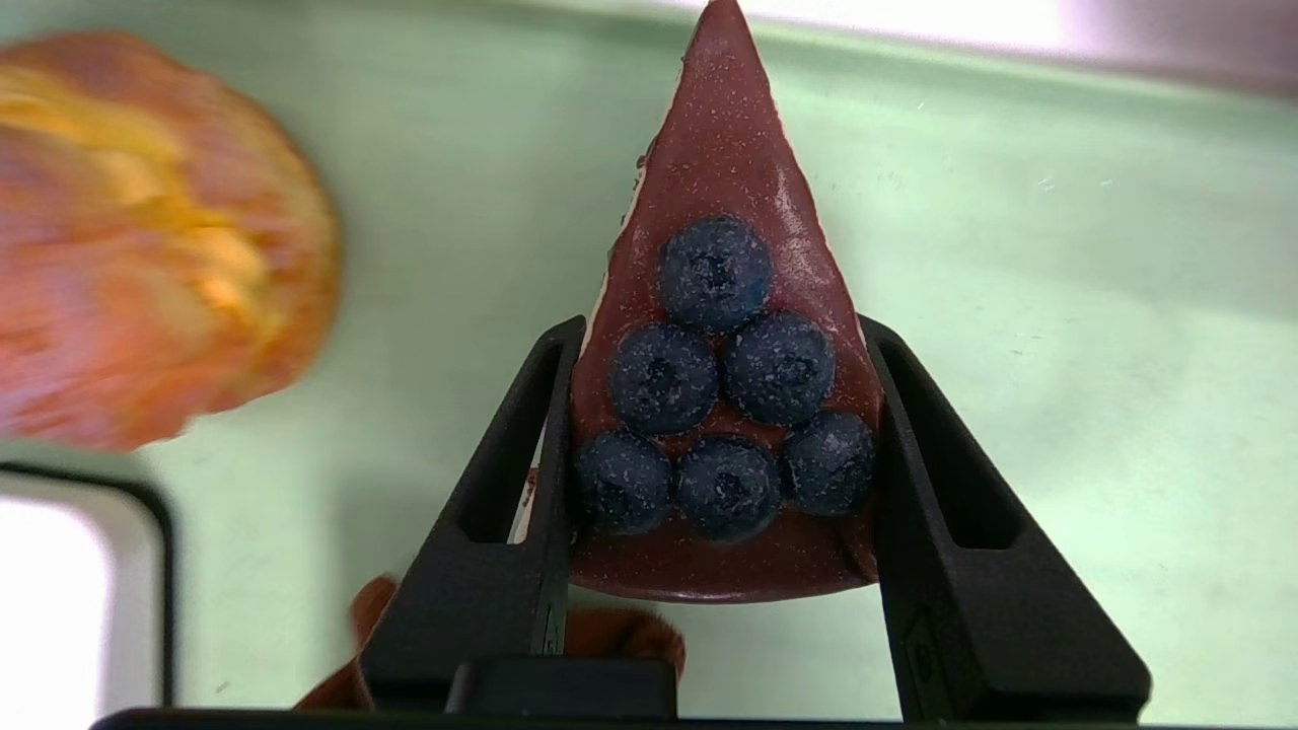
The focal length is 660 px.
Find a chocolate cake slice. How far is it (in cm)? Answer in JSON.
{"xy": [727, 391], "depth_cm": 11.0}
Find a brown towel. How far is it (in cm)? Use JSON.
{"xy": [610, 632], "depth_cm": 14.9}
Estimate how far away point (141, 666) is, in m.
0.16
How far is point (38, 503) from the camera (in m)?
0.15
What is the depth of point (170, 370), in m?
0.12
